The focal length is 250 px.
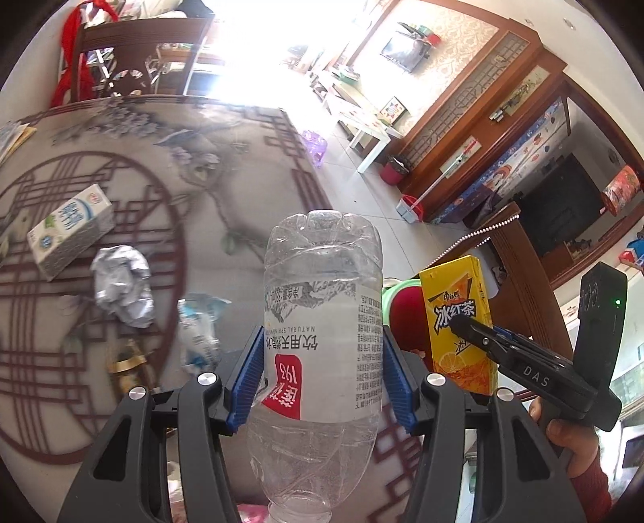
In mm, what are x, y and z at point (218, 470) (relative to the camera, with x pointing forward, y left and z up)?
(41, 25, -48)

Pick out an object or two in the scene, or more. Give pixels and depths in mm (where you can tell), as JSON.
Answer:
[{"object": "clear crushed plastic bottle", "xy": [322, 306]}, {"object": "white milk carton", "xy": [71, 229]}, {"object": "counter", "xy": [226, 161], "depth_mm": 351}]

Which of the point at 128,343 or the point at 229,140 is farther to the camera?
the point at 229,140

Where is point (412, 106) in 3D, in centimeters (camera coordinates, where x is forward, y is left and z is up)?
(214.6, -99.4, 180.3)

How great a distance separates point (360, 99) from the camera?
8.150ft

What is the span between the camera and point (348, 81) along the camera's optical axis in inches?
108.94

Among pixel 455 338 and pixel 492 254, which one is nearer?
pixel 455 338

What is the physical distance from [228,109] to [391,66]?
3.062 m

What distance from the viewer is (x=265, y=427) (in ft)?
0.265

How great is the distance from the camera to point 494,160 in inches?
64.08

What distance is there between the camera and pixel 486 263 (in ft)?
8.714

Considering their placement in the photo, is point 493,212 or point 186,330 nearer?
point 186,330

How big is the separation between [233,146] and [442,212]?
2.293 meters

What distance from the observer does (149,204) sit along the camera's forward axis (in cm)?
25.0

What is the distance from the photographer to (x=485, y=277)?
2434 millimetres

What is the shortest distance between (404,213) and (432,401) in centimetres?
217.5

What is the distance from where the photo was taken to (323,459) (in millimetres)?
75

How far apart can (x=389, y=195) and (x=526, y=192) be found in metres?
2.442
